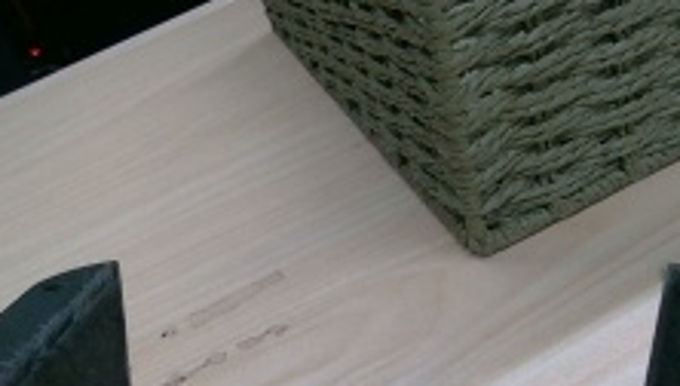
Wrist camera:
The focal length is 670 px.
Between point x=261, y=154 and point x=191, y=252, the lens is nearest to point x=191, y=252.
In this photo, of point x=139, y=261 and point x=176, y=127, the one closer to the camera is point x=139, y=261.
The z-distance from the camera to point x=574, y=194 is 23.0 centimetres.
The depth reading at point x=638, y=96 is 22.2 centimetres.
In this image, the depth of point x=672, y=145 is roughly 23.6 centimetres.
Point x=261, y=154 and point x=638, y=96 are 17.1 centimetres apart.
